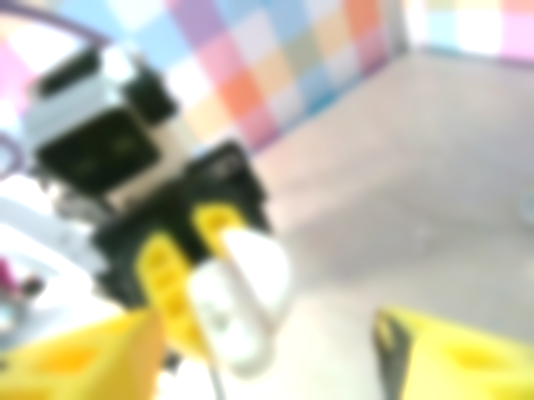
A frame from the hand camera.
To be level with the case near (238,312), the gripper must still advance 2.1 cm.
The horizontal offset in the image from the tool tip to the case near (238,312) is 1.1 cm left.
